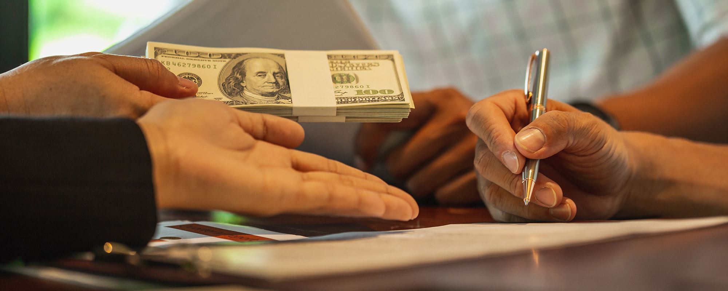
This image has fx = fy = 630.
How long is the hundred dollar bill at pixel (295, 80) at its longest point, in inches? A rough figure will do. 6in
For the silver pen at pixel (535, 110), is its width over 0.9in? no
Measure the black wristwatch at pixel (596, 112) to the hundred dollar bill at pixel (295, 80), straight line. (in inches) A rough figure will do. 9in
